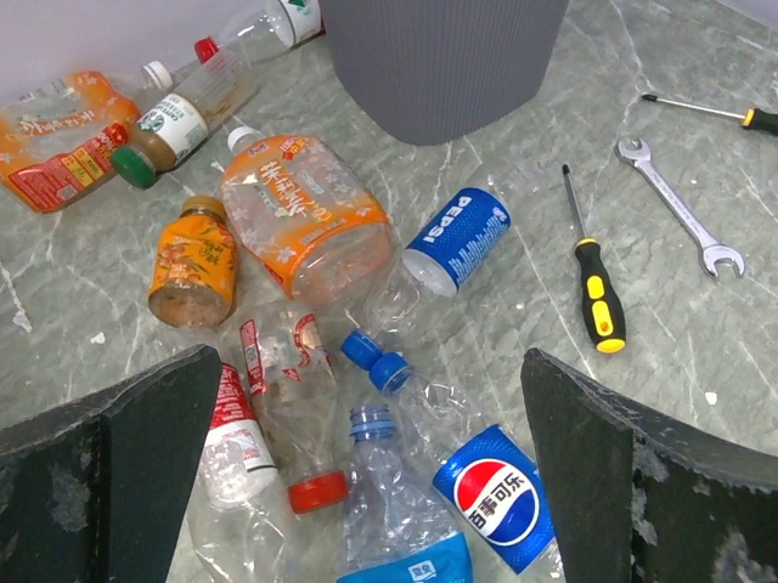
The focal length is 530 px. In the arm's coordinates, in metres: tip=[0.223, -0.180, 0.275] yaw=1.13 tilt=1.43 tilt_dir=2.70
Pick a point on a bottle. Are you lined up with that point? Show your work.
Bottle: pixel (310, 227)
Spot straight below the gripper: (393, 499)
Error right in the image ≈ -0.063 m
Error up in the image ≈ 0.192 m
Image right, in the arm's axes = (cos(yaw), sin(yaw)) = (cos(1.13), sin(1.13)) = (0.427, 0.904)
Image up, in the arm's axes = (-sin(yaw), cos(yaw)) = (-0.904, 0.427)
Move = error right · image right + error up · image up = -0.063 · (0.427, 0.904) + 0.192 · (-0.904, 0.427) = (-0.200, 0.025) m
Goal = tip + move = (0.223, -0.180) + (-0.200, 0.025) = (0.023, -0.155) m
Distance to move = √((-0.200)² + 0.025²) = 0.202 m
Lined up (within 0.02 m)? 0.202 ≥ 0.02, so no
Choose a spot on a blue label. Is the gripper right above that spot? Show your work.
Blue label: pixel (489, 480)
Spot straight below the gripper: (393, 499)
Error right in the image ≈ 0.062 m
Error up in the image ≈ 0.008 m
Image right, in the arm's axes = (cos(yaw), sin(yaw)) = (cos(1.13), sin(1.13)) = (0.427, 0.904)
Image up, in the arm's axes = (-sin(yaw), cos(yaw)) = (-0.904, 0.427)
Move = error right · image right + error up · image up = 0.062 · (0.427, 0.904) + 0.008 · (-0.904, 0.427) = (0.019, 0.059) m
Goal = tip + move = (0.223, -0.180) + (0.019, 0.059) = (0.242, -0.121) m
Distance to move = √(0.019² + 0.059²) = 0.062 m
Lined up (within 0.02 m)? 0.062 ≥ 0.02, so no
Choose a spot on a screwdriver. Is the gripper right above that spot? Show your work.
Screwdriver: pixel (601, 303)
Spot straight below the gripper: (393, 499)
Error right in the image ≈ 0.163 m
Error up in the image ≈ 0.146 m
Image right, in the arm's axes = (cos(yaw), sin(yaw)) = (cos(1.13), sin(1.13)) = (0.427, 0.904)
Image up, in the arm's axes = (-sin(yaw), cos(yaw)) = (-0.904, 0.427)
Move = error right · image right + error up · image up = 0.163 · (0.427, 0.904) + 0.146 · (-0.904, 0.427) = (-0.062, 0.210) m
Goal = tip + move = (0.223, -0.180) + (-0.062, 0.210) = (0.161, 0.030) m
Distance to move = √((-0.062)² + 0.210²) = 0.219 m
Lined up (within 0.02 m)? 0.219 ≥ 0.02, so no
